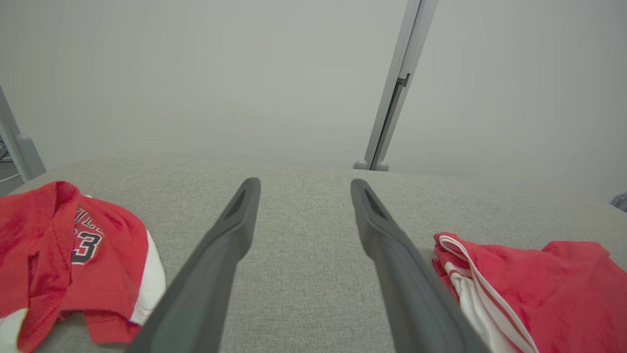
<question>Locate a grey tabletop and estimate the distance from the camera (millimetres).</question>
<answer>(303, 285), 216 millimeters</answer>
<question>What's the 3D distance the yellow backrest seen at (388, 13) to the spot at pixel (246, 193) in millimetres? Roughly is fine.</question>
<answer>not visible</answer>
<question>Can you tell if the spot at pixel (536, 212) is more than 200 millimeters away from the camera? True or false?</question>
<answer>true</answer>
<question>Find a folded red garment. Give the pixel, then the depth in millimetres.</question>
<answer>(539, 289), 196 millimeters</answer>
